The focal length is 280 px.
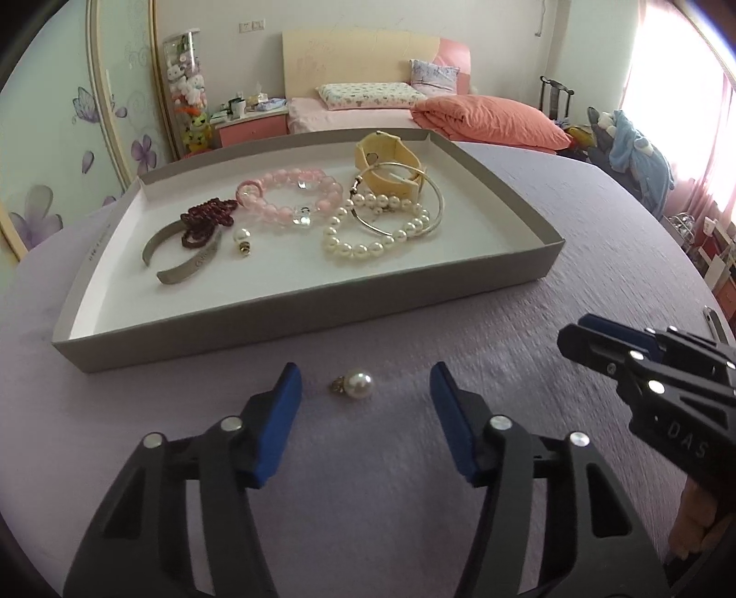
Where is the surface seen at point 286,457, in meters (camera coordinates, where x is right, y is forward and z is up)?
(-0.034, 0.102, -0.066)

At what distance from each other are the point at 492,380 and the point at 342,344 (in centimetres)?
7.8

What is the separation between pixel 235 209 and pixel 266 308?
13.6 centimetres

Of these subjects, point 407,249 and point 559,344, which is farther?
point 407,249

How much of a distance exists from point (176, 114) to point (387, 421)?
213.7cm

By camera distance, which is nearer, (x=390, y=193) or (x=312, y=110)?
(x=390, y=193)

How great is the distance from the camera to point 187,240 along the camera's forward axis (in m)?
0.18

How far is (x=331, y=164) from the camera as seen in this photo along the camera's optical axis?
0.25 metres

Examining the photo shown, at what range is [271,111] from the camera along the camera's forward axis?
140.0cm

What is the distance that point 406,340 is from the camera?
5.55 inches

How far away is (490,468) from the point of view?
0.197ft

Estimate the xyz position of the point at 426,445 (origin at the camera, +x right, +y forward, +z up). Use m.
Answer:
(0.026, 0.108, -0.062)

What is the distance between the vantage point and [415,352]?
0.450ft

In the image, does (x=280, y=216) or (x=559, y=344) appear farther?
(x=280, y=216)

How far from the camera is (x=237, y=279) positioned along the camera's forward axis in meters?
0.16

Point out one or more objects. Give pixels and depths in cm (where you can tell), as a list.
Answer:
- pearl bracelet (368, 230)
- grey tray (295, 318): 12.5 cm
- pearl earring (354, 382): 11.6 cm
- pink bead bracelet (290, 200)
- yellow watch (391, 156): 24.6 cm

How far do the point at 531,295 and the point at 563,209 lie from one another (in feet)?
0.56

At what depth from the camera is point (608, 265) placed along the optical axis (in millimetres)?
197
